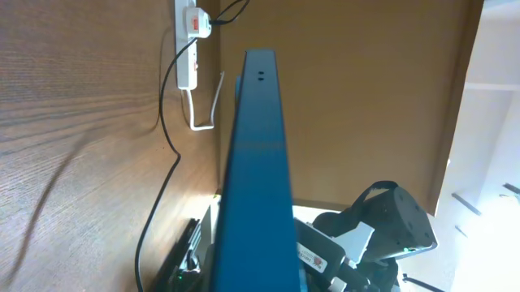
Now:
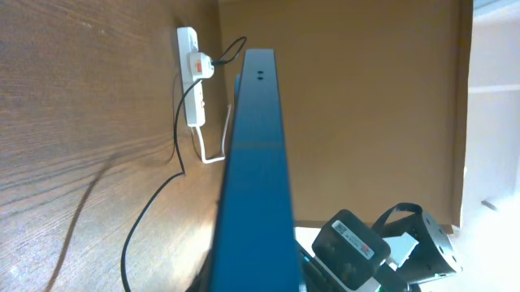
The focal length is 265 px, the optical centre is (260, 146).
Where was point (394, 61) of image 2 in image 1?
[397, 45]
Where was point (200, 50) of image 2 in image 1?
[198, 5]
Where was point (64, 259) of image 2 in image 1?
[33, 218]
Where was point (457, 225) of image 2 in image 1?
[432, 213]
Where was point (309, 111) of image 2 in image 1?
[305, 88]
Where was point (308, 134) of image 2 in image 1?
[300, 111]
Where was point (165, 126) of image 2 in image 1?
[154, 84]
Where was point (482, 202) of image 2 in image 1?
[452, 194]
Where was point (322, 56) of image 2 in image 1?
[324, 31]
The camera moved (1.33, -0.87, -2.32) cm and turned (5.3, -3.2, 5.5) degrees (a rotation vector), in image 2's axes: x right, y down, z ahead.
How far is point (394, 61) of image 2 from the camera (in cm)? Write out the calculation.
In image 1: (397, 45)
Lens distortion: small
Corrected for the turn = (397, 45) rotated by (-5.3, 3.2, -5.5) degrees = (402, 57)
Parallax in x = 402 - 394 = 8 px, too small to triangulate
Depth: about 85.9 cm
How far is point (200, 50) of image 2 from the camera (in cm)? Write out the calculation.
In image 1: (198, 5)
Lens distortion: small
Corrected for the turn = (198, 5) rotated by (-5.3, 3.2, -5.5) degrees = (204, 42)
Parallax in y = 42 - 50 = -8 px, too small to triangulate
Depth: about 67.7 cm
